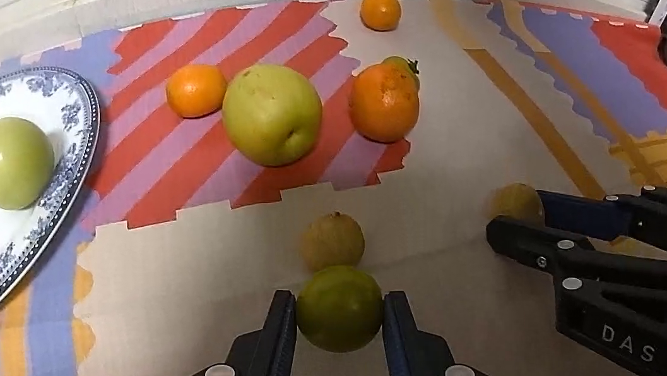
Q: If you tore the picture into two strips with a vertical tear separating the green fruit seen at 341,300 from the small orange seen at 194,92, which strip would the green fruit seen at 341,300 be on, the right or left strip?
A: Right
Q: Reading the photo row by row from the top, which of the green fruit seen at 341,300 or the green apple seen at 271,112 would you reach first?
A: The green apple
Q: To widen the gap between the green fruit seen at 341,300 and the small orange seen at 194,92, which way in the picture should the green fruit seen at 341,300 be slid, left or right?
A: Right
